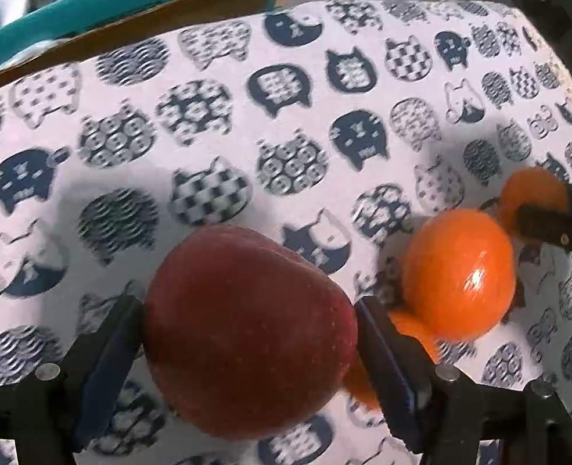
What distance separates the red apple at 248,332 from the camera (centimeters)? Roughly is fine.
8 centimeters
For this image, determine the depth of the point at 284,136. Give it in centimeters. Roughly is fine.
19 centimeters
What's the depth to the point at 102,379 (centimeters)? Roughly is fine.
7 centimeters
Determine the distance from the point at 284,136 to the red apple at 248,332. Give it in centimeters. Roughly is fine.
13 centimeters
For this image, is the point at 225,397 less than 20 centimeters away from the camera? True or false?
true
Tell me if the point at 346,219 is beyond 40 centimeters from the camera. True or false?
false
